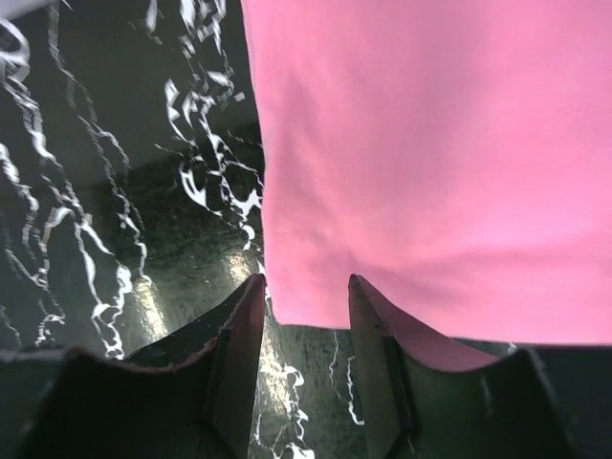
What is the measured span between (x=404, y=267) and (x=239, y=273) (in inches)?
4.19

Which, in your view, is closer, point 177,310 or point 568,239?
point 568,239

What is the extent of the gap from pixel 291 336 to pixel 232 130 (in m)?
0.14

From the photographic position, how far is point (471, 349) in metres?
0.08

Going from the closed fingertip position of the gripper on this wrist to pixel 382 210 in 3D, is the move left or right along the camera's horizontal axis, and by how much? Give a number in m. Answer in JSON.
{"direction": "right", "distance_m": 0.043}

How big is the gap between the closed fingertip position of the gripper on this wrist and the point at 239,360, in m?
0.06

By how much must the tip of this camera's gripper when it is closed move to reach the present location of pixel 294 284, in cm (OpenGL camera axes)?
(-0.8, -1.2, -8.6)

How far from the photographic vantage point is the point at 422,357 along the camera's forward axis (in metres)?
0.07

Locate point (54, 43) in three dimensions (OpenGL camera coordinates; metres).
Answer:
(-0.163, 0.121, -0.236)

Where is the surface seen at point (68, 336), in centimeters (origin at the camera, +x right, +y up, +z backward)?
(-18.8, -8.0, -28.9)

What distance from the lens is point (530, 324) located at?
8.37 inches

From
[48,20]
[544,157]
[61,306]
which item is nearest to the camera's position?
[544,157]

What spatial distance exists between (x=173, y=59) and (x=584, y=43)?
0.725 feet

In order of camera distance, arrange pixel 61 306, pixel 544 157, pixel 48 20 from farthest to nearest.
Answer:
pixel 61 306 → pixel 48 20 → pixel 544 157

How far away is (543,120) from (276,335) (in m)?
0.20

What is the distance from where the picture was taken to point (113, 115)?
0.24 meters

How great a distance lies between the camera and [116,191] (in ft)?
0.83

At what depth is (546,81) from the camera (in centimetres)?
18.6

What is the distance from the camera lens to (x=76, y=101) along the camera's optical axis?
9.54 inches

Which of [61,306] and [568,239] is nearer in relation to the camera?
[568,239]

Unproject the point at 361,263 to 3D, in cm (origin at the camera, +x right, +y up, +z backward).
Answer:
(3.1, -1.8, -22.4)

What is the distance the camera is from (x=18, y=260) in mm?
281

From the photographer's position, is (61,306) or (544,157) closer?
(544,157)

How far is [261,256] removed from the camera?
24.4cm

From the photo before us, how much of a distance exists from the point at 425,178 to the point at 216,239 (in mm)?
136

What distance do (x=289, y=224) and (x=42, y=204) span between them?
0.18 metres

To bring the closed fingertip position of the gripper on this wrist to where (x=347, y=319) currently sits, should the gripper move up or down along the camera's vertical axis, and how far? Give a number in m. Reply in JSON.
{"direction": "down", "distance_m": 0.035}
